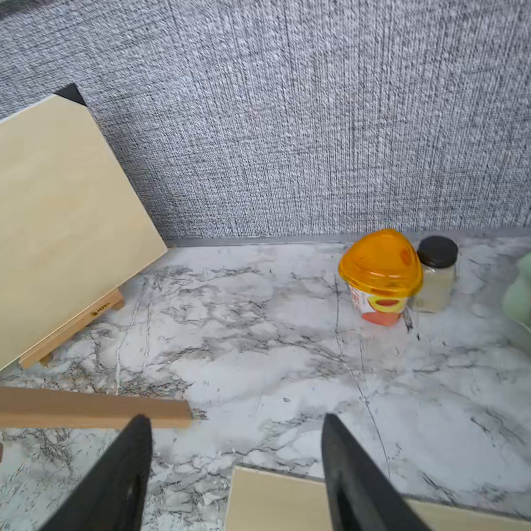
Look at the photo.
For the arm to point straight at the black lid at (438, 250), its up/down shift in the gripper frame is 8.1 centimetres down.
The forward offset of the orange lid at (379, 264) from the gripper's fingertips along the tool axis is 29.4 centimetres.
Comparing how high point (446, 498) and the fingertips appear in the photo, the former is lower.
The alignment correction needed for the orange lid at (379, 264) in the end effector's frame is 18.1 centimetres to the right and 9.8 centimetres down.
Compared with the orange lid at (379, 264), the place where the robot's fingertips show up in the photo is lower.
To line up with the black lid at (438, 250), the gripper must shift right.
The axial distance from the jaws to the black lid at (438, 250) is 29.5 centimetres.
